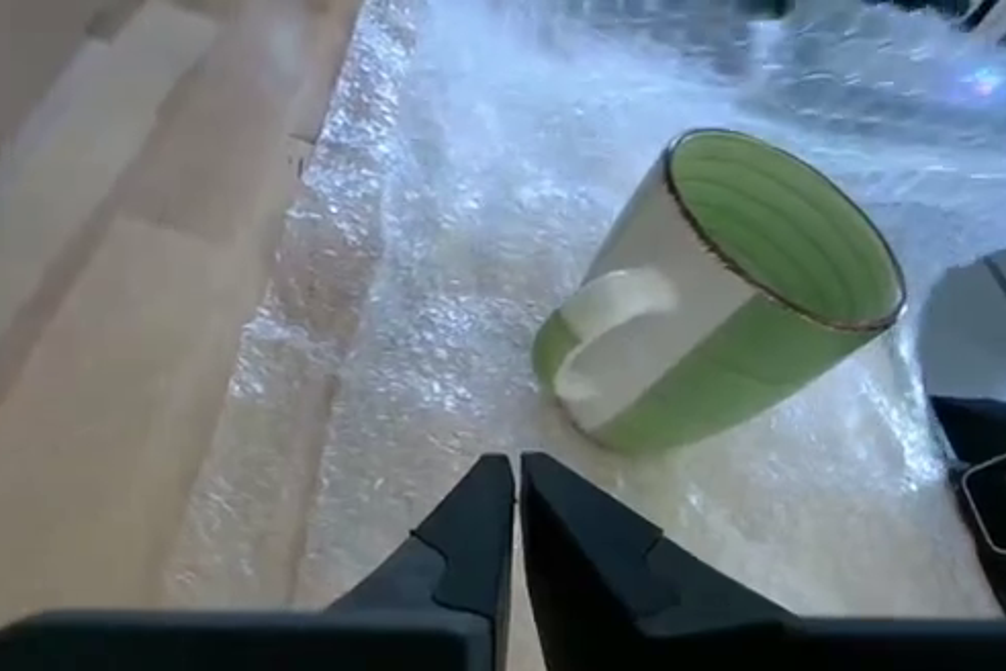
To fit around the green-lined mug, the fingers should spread 0.075 m.
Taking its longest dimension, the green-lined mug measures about 0.116 m.
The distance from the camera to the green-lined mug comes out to 0.181 m.
